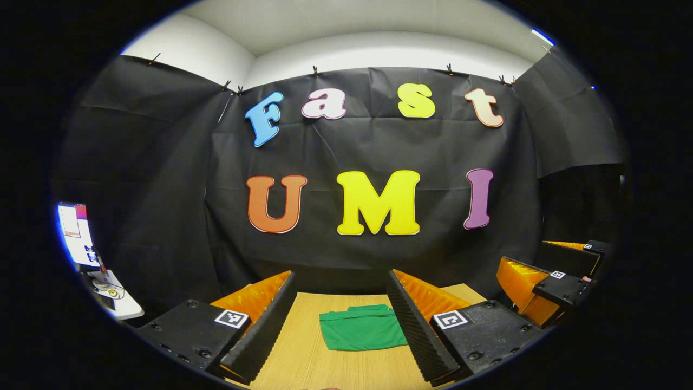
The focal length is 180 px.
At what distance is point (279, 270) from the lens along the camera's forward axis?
0.671 m

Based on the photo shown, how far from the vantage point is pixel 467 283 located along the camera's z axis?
594mm
